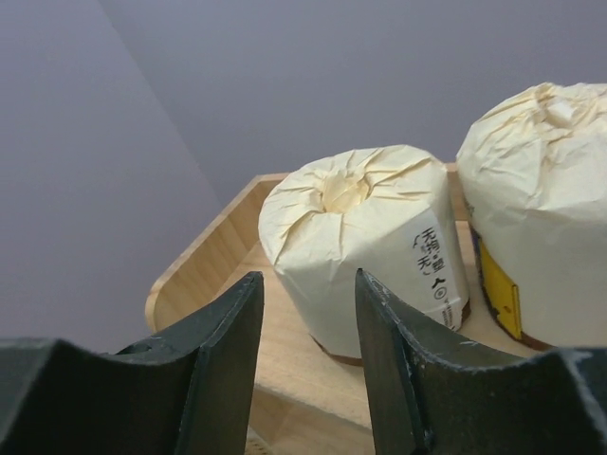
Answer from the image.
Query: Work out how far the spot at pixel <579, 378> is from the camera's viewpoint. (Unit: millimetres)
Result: The spot at pixel <579, 378> appears at a camera distance of 31 mm.
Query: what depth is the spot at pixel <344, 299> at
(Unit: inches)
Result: The spot at pixel <344, 299> lies at roughly 7.8 in from the camera.
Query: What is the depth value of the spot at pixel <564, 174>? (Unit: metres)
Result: The spot at pixel <564, 174> appears at a camera distance of 0.151 m.
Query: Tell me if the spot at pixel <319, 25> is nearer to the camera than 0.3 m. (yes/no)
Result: No
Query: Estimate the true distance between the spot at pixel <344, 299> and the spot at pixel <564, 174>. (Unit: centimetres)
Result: The estimated distance from the spot at pixel <564, 174> to the spot at pixel <344, 299> is 11.5 cm.
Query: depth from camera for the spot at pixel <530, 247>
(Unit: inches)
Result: Seen from the camera, the spot at pixel <530, 247> lies at a depth of 6.6 in.
